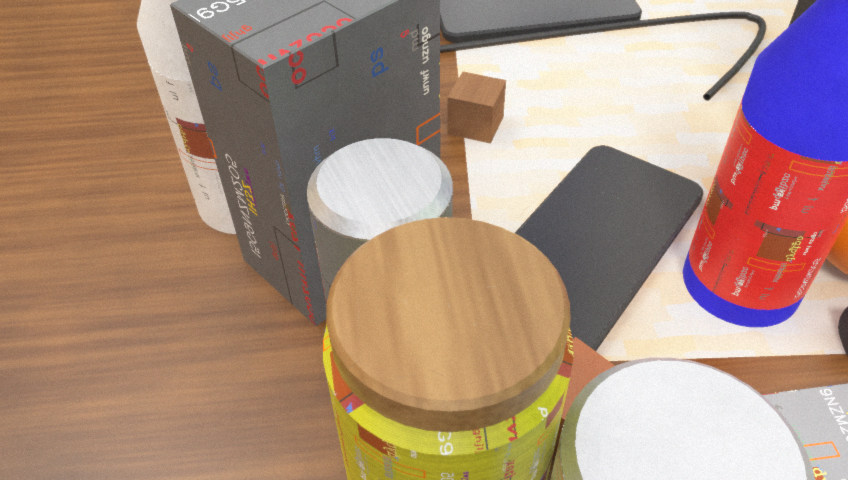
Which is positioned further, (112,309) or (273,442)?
(112,309)

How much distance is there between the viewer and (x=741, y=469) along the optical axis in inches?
8.69

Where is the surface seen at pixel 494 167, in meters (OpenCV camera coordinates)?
(0.044, -0.045, 0.477)

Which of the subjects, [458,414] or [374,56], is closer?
[458,414]

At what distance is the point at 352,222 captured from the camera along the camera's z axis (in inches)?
10.22

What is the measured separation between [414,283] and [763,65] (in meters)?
0.189

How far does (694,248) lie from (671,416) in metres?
0.180

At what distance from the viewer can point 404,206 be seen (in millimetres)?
263

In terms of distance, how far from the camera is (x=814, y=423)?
0.334m

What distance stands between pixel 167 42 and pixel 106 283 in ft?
0.474

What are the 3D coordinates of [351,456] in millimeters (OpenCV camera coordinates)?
(-23, 69, 242)

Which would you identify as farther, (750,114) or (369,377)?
(750,114)

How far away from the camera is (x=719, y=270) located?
37.5cm

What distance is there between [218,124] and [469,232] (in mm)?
158

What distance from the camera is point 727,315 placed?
389 mm

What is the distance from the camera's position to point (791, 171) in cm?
31.7

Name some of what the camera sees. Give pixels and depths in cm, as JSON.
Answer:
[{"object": "phone", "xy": [609, 232], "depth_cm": 42.5}, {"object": "block", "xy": [476, 107], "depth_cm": 47.6}]

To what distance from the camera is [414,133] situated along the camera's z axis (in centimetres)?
36.6
